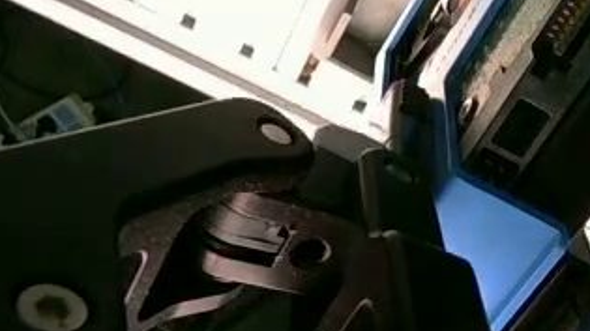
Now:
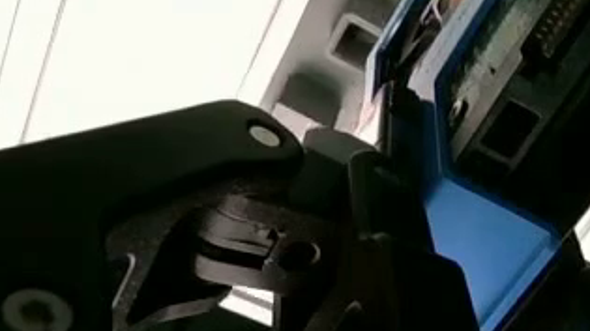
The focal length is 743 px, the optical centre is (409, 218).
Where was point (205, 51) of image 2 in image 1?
out of view
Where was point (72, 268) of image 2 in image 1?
on the gripper
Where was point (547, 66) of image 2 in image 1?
moved
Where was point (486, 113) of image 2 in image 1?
moved
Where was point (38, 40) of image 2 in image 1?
out of view
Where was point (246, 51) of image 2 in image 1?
out of view
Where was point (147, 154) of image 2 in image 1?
on the gripper
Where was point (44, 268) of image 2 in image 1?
on the gripper
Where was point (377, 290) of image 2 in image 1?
on the gripper
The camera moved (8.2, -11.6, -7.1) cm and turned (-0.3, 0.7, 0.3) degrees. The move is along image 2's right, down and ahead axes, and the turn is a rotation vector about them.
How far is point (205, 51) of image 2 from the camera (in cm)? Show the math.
In image 1: out of view, so can't triangulate
Depth ≈ 46.9 cm
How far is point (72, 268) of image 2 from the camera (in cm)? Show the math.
In image 1: it moves with the camera, so can't triangulate
Depth ≈ 7.4 cm
